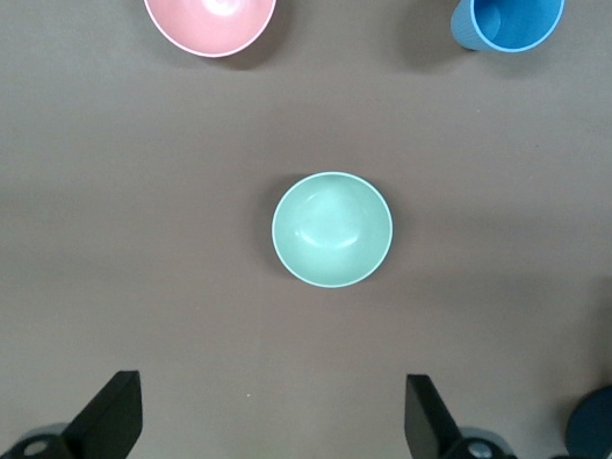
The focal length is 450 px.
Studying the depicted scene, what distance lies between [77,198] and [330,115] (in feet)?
1.071

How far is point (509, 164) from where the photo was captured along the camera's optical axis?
0.532m

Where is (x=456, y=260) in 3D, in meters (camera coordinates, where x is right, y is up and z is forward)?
(0.190, -0.039, 0.566)

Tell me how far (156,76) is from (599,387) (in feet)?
2.300

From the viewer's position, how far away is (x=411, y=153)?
531mm

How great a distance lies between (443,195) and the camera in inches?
21.41

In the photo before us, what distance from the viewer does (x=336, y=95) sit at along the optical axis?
514mm

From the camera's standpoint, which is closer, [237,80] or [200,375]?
[237,80]

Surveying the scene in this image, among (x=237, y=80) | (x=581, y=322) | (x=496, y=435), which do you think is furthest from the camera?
(x=496, y=435)

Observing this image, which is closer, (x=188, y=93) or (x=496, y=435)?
(x=188, y=93)

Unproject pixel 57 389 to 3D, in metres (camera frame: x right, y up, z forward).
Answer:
(-0.347, -0.224, 0.627)

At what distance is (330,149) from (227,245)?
6.92 inches

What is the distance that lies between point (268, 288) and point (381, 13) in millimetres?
353

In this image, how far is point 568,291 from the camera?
1.880ft

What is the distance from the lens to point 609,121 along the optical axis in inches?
20.30

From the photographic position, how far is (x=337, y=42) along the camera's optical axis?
0.498 metres

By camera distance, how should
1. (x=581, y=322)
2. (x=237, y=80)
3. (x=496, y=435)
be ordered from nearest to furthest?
(x=237, y=80)
(x=581, y=322)
(x=496, y=435)

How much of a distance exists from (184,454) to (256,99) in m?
0.509

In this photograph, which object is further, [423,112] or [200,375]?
[200,375]

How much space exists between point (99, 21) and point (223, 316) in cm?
38.1

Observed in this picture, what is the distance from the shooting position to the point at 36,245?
1.872ft

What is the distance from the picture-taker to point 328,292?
0.581 metres

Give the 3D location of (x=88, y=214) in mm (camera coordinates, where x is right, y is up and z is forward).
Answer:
(-271, 19, 558)
